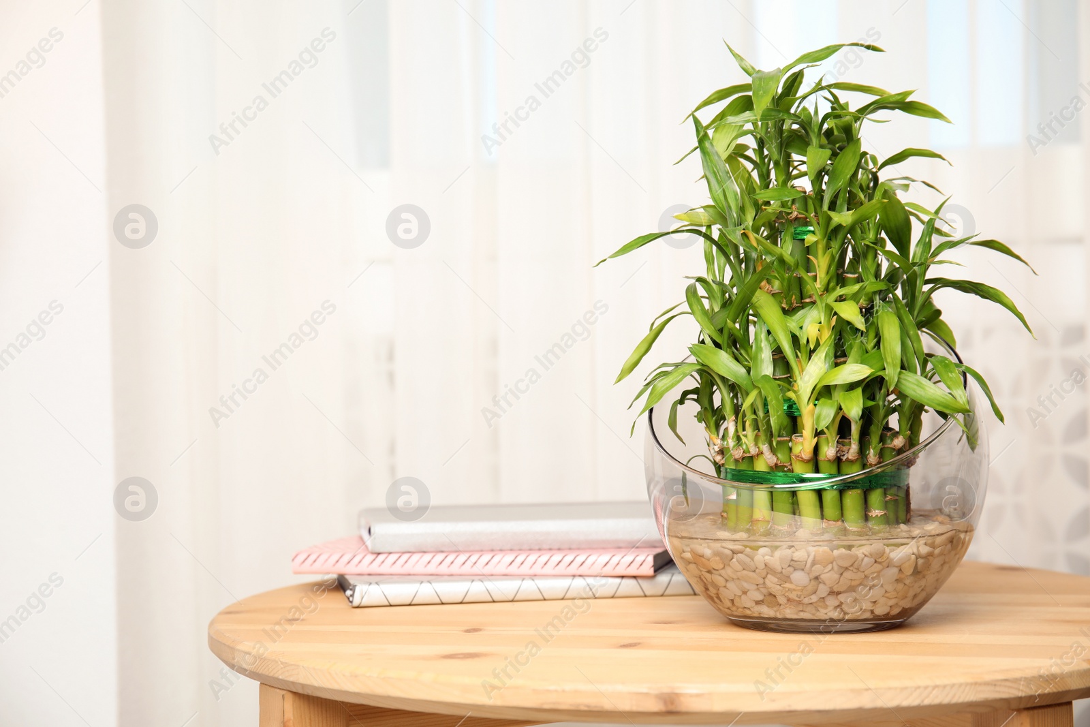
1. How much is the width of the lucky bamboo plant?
approx. 24cm
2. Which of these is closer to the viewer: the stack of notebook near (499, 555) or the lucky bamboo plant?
the lucky bamboo plant
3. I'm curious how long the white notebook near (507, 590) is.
approx. 20cm
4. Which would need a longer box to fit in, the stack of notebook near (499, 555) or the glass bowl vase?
the stack of notebook
